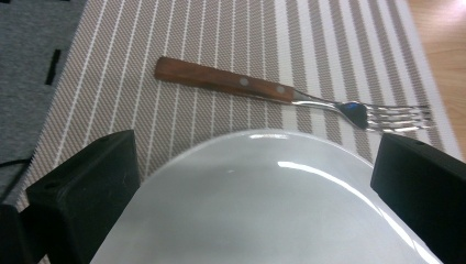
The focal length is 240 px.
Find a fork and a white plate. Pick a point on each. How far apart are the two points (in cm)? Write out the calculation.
Fork: at (373, 118), depth ≈ 18.7 cm
White plate: at (264, 198), depth ≈ 14.2 cm
Gap in the image plane ≈ 10.5 cm
Depth gap = 18.7 − 14.2 = 4.5 cm
Distance = √(gap in the image plane² + depth gap²) = √(10.5² + 4.5²) = 11.4 cm
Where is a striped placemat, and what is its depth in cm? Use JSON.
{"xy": [336, 48], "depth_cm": 20.7}
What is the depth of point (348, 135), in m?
0.177
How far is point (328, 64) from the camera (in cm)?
19.9
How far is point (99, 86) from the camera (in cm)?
15.8
